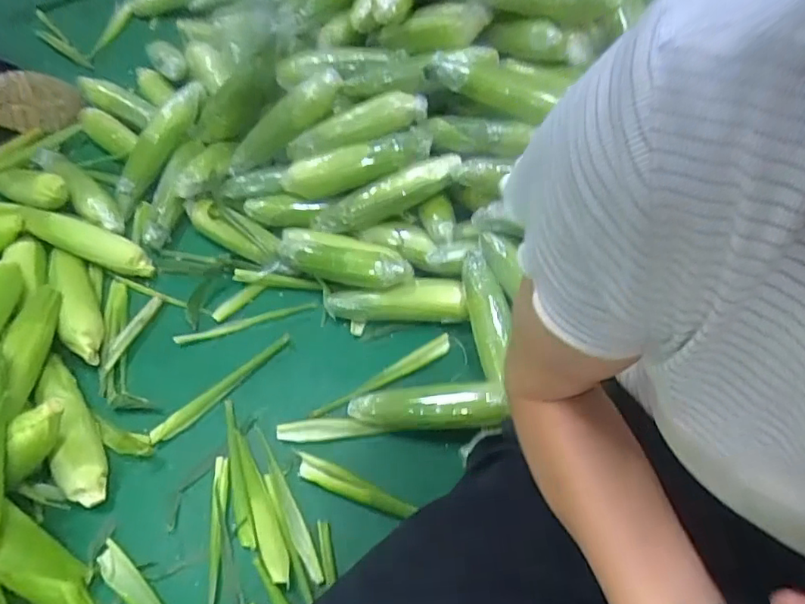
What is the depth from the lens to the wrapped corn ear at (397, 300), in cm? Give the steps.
Opposite edges: (324, 301), (465, 301)
Actual span across the view ≈ 19.8 cm
Apparent span = 465 - 324 = 141 px
Focal length ≈ 550 px
Depth = focal length * actual span / apparent span = 550 * 19.8 / 141 = 77.2 cm
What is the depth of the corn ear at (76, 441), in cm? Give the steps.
Opposite edges: (54, 354), (88, 507)
Actual span across the view ≈ 19.2 cm
Apparent span = sqrt((88 - 54)^2 + (507 - 354)^2) = 157 px
Depth = focal length * actual span / apparent span = 550 * 19.2 / 157 = 67.3 cm
